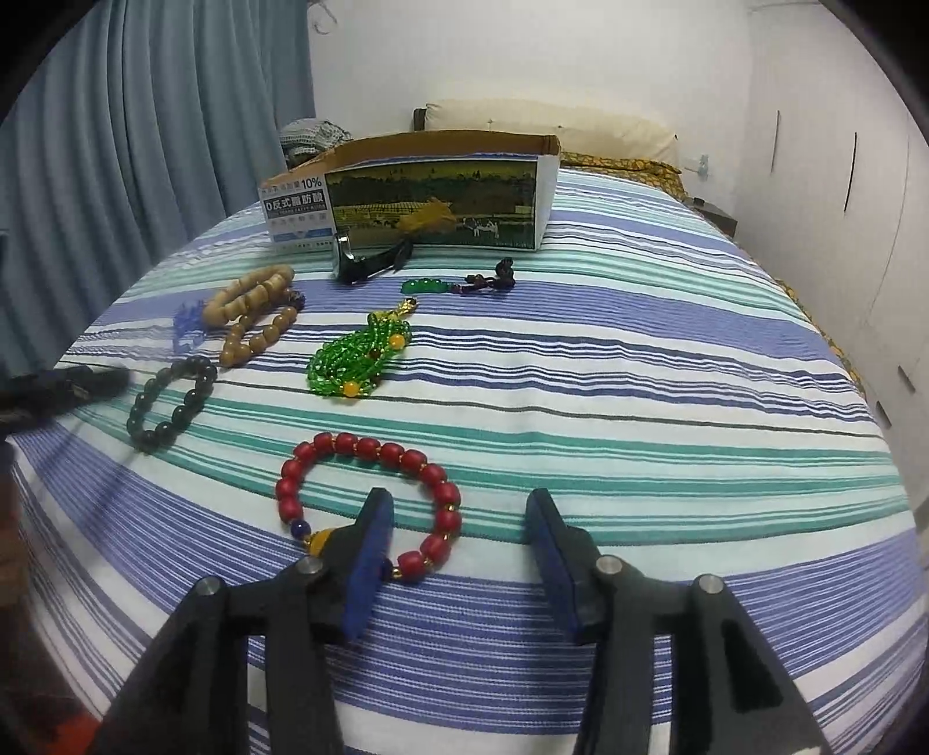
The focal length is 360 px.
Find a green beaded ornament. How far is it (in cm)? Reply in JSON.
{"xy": [355, 360], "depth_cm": 16.9}
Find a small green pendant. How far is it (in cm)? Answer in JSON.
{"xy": [424, 285], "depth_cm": 23.4}
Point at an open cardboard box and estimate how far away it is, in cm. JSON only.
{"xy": [429, 198], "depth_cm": 25.9}
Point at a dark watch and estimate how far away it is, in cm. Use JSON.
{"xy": [359, 265], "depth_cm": 24.3}
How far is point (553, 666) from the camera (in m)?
0.082
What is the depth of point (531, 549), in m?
0.111
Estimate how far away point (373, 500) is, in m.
0.107
